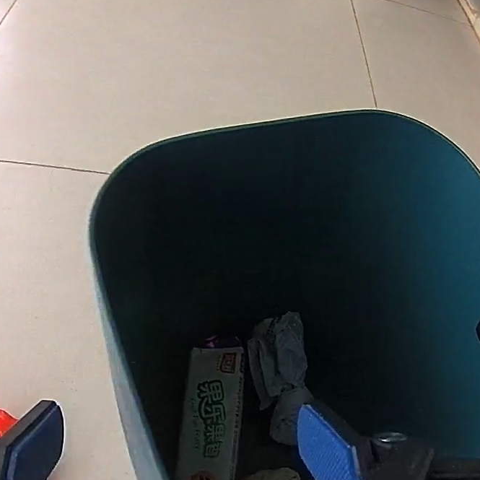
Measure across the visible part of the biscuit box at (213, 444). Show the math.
Physical size ≈ 4.7 cm
Opposite edges: (179, 441), (238, 447)
Apparent size = √((238 − 179)² + (447 − 441)²) = 59 px
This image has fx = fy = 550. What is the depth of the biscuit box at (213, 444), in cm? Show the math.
Distance = focal length × physical size / apparent size = 550 × 4.7 / 59 = 43.8 cm
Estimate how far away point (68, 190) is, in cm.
60.6
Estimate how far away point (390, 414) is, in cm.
38.9
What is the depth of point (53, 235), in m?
0.573
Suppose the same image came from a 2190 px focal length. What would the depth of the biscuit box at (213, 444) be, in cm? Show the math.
Distance = focal length × physical size / apparent size = 2190 × 4.7 / 59 = 174.5 cm
